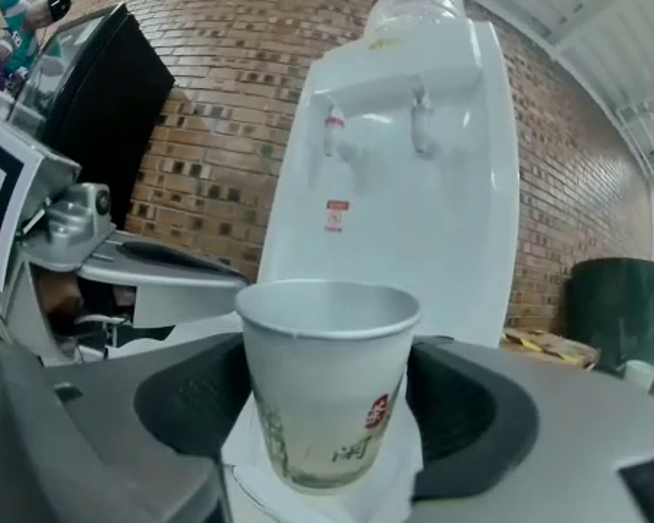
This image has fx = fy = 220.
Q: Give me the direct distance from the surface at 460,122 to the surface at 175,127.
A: Around 35.7 in, point to point.
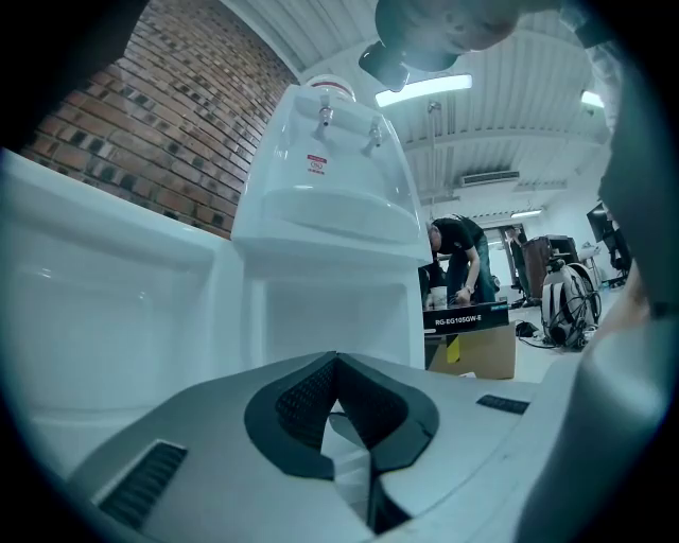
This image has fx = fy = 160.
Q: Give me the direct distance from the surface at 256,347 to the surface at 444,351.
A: Around 25.7 in, point to point.
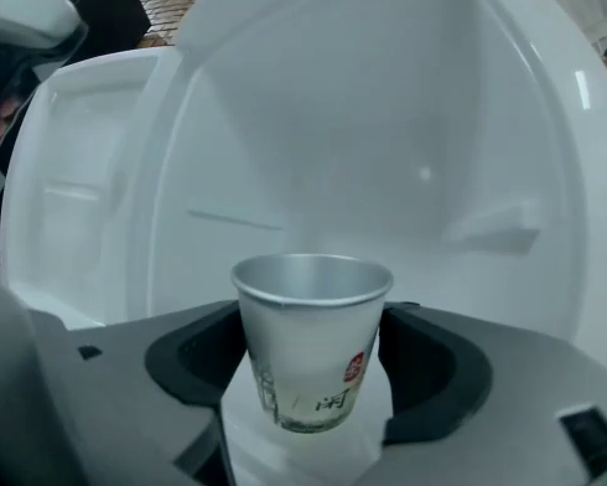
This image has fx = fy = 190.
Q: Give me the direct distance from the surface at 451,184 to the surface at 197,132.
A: Around 10.6 in, point to point.
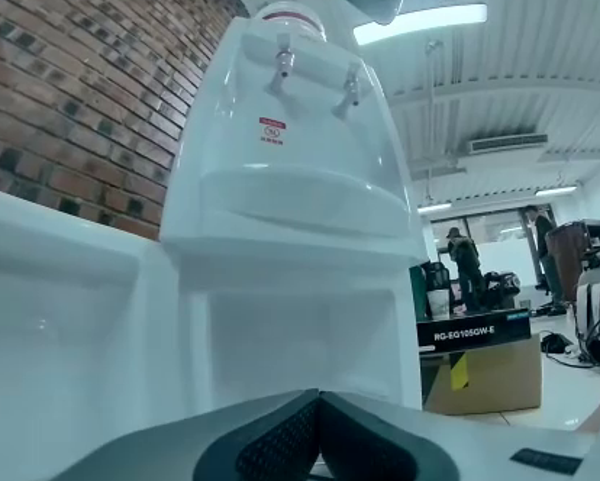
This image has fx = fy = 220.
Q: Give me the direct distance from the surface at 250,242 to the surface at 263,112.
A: Around 7.6 in, point to point.
